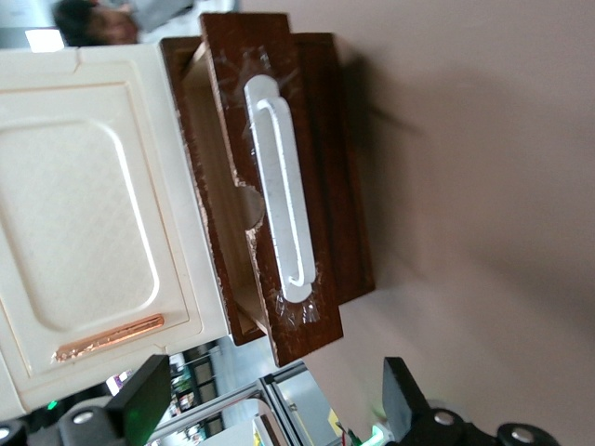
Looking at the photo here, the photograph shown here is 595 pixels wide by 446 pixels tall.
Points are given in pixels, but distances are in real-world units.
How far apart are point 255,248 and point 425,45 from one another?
24.4cm

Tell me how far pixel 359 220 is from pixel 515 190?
0.729 feet

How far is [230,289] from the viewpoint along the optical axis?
1.393 feet

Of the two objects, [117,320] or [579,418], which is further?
[117,320]

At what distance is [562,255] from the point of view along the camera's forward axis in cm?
27.6

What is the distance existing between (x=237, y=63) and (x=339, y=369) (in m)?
0.61

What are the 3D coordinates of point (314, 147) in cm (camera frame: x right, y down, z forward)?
(1.8, -10.1, 45.0)

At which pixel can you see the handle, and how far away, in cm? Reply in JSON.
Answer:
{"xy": [284, 195], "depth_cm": 32.2}

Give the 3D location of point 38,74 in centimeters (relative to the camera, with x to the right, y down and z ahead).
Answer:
(-24.1, -14.1, 33.0)

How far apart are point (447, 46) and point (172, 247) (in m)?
0.34

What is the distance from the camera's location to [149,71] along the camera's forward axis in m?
0.37

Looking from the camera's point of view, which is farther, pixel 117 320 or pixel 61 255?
pixel 117 320

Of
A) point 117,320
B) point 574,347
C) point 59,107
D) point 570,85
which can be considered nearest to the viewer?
point 570,85

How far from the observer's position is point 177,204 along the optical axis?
0.40m

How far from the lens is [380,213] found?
463 millimetres

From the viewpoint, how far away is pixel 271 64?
32.0cm

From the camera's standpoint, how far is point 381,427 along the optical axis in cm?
56.8

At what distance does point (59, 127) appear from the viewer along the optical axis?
34.3 cm
